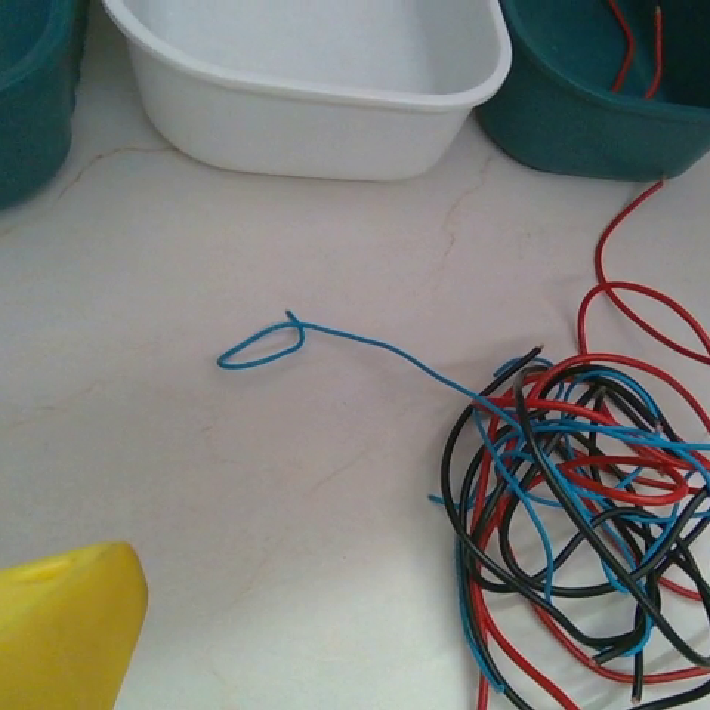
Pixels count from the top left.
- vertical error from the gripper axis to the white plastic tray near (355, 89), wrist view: up: 6.7 centimeters
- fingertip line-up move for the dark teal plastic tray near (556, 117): right: 6.1 centimeters and up: 5.4 centimeters
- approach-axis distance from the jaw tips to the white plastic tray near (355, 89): 16.6 centimeters
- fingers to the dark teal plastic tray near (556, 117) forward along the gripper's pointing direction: 23.1 centimeters
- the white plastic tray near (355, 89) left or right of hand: left
